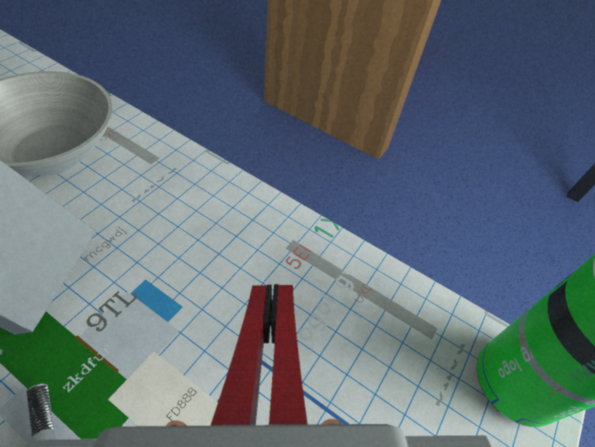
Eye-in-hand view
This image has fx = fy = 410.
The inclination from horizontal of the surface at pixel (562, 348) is 90 deg.
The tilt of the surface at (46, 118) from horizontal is 48 deg.
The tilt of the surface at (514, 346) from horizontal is 90 deg.
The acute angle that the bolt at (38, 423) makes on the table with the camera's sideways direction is 63 deg.
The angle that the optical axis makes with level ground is 52 deg.
